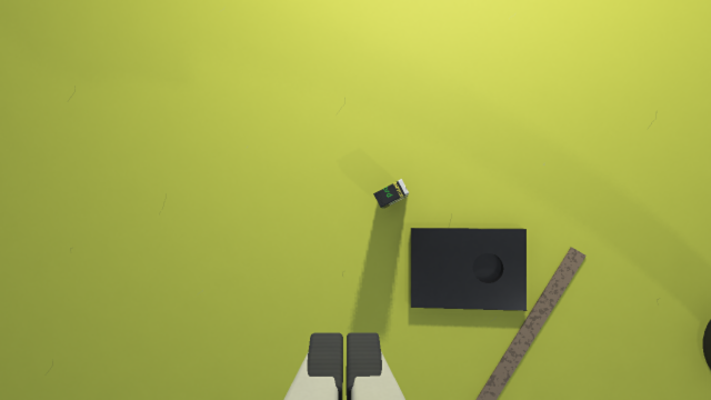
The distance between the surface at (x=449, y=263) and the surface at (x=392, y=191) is 11.3 cm.
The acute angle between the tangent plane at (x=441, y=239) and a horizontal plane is 0 degrees.
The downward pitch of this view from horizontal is 84 degrees.
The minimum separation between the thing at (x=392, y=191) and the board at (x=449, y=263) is 3.0 cm.
